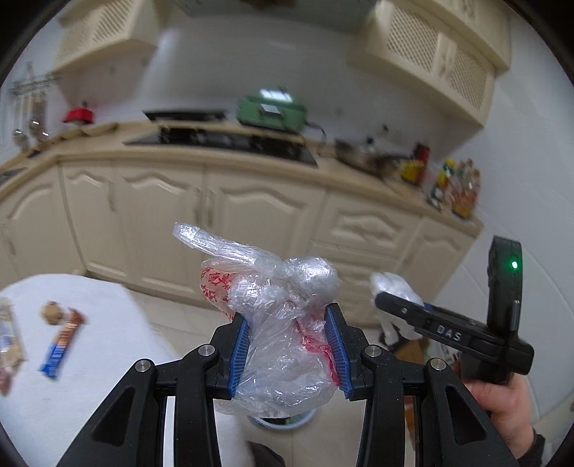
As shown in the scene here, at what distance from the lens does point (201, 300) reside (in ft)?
3.615

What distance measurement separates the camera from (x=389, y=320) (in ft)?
0.633

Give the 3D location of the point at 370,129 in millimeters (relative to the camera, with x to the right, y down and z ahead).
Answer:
(471, -717, 1140)

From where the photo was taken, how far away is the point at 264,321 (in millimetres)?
104

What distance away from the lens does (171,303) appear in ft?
3.545

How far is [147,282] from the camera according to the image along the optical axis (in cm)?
103.8

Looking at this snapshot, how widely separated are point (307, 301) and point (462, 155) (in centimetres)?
152.1

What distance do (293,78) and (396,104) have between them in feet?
2.011

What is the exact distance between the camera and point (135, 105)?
0.973 m

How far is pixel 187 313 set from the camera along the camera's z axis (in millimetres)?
1070

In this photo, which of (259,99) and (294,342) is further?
(259,99)

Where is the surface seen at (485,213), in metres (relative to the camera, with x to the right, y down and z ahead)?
(1.022, -0.202, 0.859)

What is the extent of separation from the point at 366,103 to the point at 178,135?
99.9cm

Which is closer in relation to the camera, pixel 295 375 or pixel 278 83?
pixel 295 375

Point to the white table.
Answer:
(100, 323)

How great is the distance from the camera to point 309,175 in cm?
71.9

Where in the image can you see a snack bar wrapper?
(63, 345)

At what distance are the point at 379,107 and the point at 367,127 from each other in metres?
0.151

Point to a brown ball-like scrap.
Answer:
(53,313)

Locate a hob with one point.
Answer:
(222, 140)
